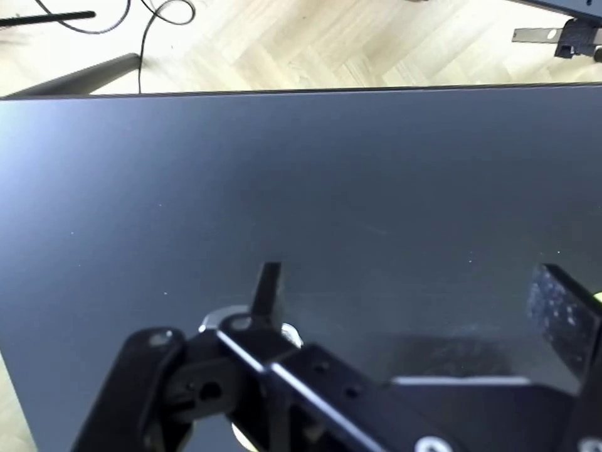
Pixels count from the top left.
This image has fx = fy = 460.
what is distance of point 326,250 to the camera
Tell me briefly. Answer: The camera is separated from point 326,250 by 55.1 centimetres.
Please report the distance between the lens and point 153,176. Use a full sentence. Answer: From where the picture was taken, point 153,176 is about 49.2 centimetres away.
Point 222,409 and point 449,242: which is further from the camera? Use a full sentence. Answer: Comparing point 222,409 with point 449,242, the object at greater depth is point 449,242.
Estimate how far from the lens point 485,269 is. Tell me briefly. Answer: Point 485,269 sits 58.5 centimetres from the camera.
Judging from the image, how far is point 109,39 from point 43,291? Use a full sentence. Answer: The segment joining point 109,39 and point 43,291 has a length of 98.0 centimetres.
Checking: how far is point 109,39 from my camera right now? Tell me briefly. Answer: The scene depth at point 109,39 is 128.8 centimetres.
